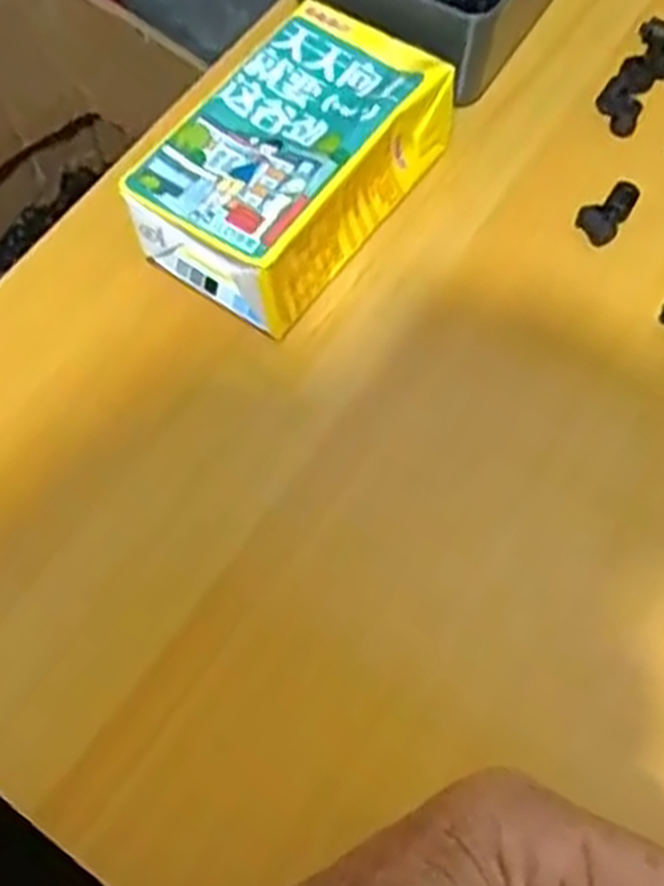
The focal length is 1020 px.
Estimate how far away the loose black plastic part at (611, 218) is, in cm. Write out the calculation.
Opposite edges: (584, 235), (637, 188)
True span ≈ 2.5 cm
Span in pixels = √((637 − 584)² + (235 − 188)²) = 71 px
Distance from the camera = focal length × true span / span in pixels = 1020 × 2.5 / 71 = 35.9 cm
